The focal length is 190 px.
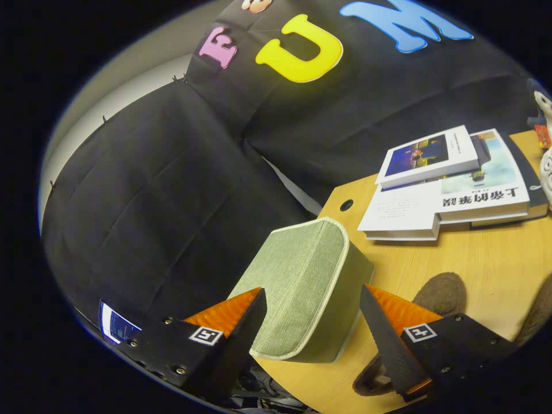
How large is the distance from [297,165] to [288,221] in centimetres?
35.1

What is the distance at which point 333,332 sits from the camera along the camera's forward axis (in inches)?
8.78

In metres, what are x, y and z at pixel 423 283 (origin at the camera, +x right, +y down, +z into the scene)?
(0.230, 0.142, 0.210)

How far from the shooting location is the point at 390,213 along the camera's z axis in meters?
0.31

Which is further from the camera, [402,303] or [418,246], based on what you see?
[418,246]

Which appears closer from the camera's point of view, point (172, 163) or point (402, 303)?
point (402, 303)

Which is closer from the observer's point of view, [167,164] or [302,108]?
[302,108]

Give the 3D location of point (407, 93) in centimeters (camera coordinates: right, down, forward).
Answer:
(35.5, -39.7, 35.2)

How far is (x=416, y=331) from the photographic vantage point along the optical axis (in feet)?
0.16

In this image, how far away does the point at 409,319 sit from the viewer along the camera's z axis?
64mm

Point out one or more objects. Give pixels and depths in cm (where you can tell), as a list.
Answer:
- green fabric storage box (302, 287): 22.3 cm
- small screen (119, 326)

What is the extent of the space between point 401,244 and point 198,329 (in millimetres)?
382

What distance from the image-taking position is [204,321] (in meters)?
0.08

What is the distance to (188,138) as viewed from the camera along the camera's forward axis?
3.003 ft

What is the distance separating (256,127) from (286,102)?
10.77 inches

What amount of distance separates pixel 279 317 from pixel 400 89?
67.8 centimetres

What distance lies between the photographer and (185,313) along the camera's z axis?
2.427 feet

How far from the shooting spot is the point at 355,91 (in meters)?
0.47
